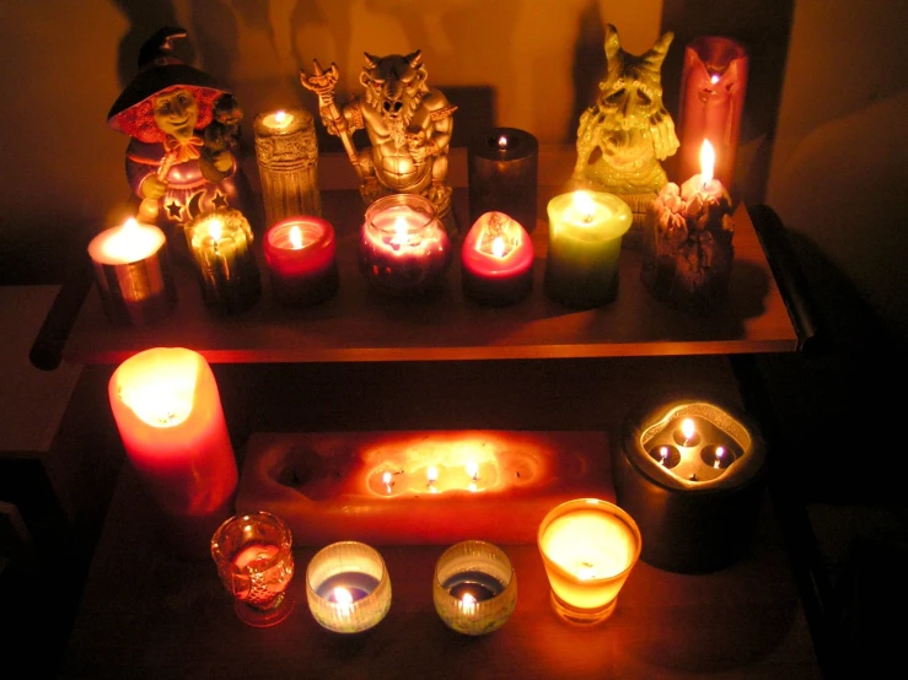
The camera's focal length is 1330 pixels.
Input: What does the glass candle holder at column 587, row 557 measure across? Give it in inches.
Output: 2.7 inches.
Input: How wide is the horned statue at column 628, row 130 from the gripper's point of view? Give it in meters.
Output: 0.073 meters.
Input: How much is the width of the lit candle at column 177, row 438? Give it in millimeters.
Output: 72 millimeters.
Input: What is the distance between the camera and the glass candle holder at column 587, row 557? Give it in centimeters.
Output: 98.2 centimeters.
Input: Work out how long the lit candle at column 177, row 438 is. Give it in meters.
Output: 0.150 meters.
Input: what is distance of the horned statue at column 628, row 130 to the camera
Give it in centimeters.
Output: 97.7 centimeters.
